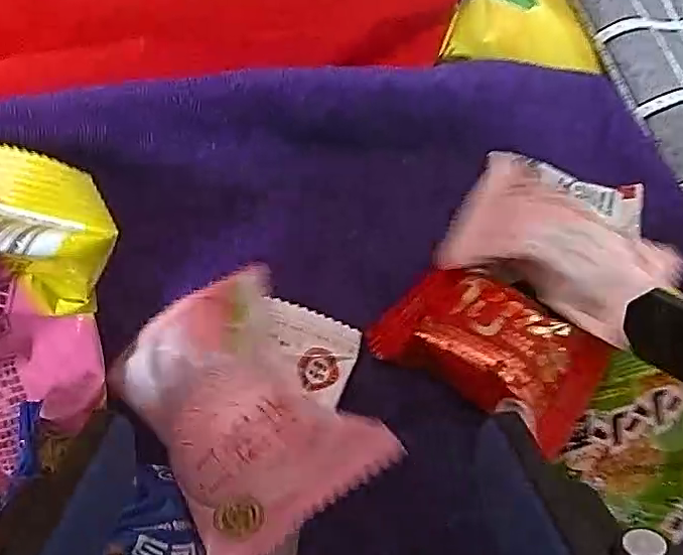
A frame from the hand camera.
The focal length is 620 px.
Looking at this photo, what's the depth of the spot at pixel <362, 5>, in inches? 7.8 in
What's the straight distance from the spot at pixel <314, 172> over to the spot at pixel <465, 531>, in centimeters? 13.7 cm
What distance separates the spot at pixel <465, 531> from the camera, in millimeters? 180 mm
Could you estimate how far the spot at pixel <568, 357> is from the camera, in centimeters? 18.4 cm
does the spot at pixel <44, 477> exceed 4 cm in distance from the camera Yep
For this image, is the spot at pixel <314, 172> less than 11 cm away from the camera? Nope
